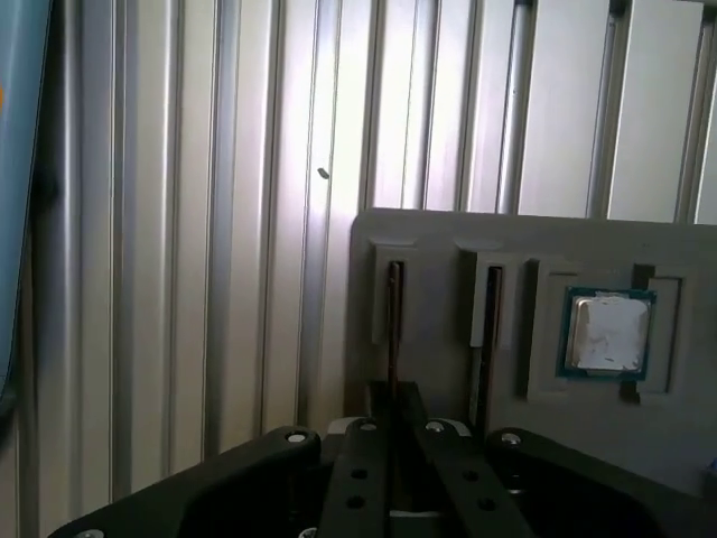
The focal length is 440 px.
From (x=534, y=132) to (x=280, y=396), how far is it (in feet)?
0.512

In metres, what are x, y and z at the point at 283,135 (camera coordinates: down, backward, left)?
(-0.057, -0.181, 0.031)

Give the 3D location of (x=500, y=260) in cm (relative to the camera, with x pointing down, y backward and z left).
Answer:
(-0.5, -17.8, -5.7)

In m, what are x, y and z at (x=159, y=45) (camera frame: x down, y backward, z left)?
(-0.092, -0.175, 0.080)

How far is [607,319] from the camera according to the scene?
17.5 cm

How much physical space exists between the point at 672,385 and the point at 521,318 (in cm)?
6.8

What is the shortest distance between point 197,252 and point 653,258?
0.626 feet

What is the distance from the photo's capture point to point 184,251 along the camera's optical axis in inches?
7.26

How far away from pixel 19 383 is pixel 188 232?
0.098 m

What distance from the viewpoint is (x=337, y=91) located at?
18.0 centimetres

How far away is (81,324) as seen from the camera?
0.186 meters

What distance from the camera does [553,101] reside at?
0.184 m

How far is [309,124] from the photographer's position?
18.1 centimetres

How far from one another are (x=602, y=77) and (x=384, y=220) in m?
0.110

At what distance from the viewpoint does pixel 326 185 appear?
18.4cm

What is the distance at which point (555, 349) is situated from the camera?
0.179 meters

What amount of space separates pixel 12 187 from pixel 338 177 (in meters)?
0.116

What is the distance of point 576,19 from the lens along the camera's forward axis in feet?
0.592
